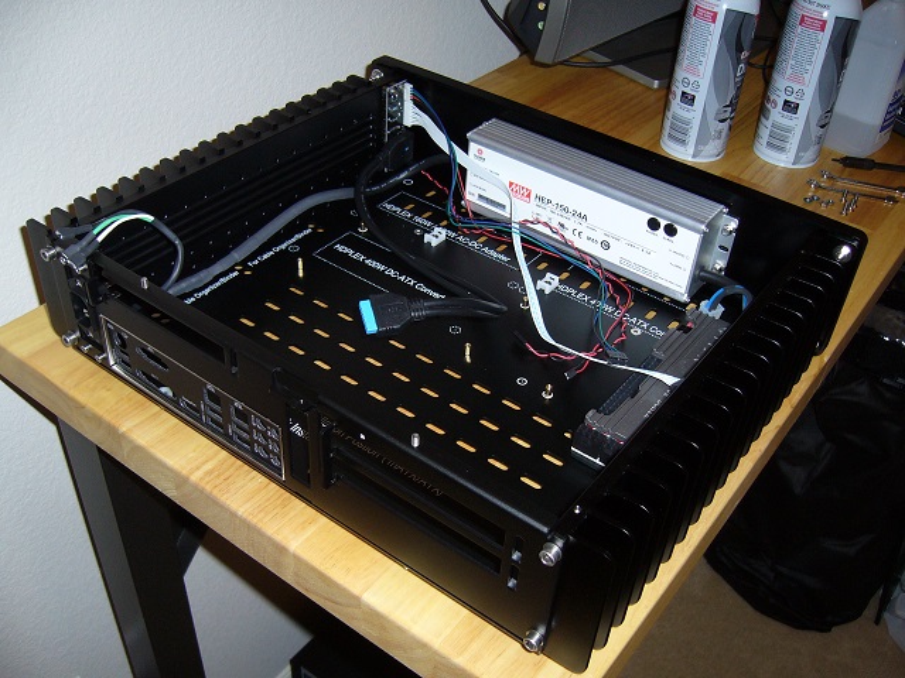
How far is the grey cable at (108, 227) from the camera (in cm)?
60.9
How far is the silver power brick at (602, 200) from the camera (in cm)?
74.5
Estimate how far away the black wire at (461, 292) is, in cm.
71.3
